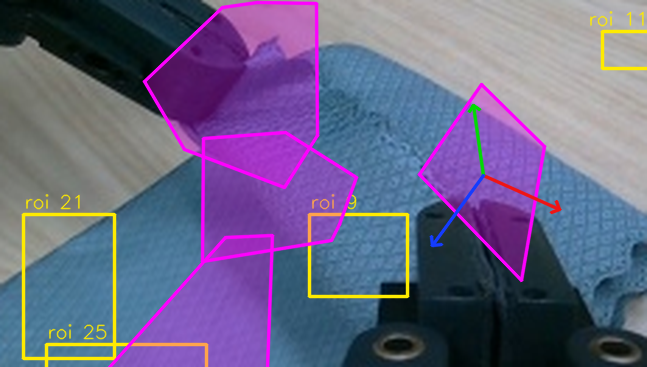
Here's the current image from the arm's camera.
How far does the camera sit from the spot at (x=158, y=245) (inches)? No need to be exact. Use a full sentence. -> Seen from the camera, the spot at (x=158, y=245) lies at a depth of 7 inches.
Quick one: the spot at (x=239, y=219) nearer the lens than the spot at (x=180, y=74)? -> No
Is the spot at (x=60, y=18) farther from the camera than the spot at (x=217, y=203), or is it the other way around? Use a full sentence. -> Seen from the camera, of the spot at (x=60, y=18) and the spot at (x=217, y=203) the further one is the spot at (x=217, y=203).
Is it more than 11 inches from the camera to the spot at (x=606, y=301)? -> No
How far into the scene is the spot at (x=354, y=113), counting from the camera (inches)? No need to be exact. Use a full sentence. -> Measured from the camera, the spot at (x=354, y=113) is 5 inches away.
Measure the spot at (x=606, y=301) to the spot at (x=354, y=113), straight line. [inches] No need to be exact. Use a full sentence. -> The distance separating the spot at (x=606, y=301) and the spot at (x=354, y=113) is roughly 3 inches.
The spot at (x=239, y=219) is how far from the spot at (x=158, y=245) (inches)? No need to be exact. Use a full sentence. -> In the real scene, the spot at (x=158, y=245) and the spot at (x=239, y=219) are separated by 1 inch, point to point.
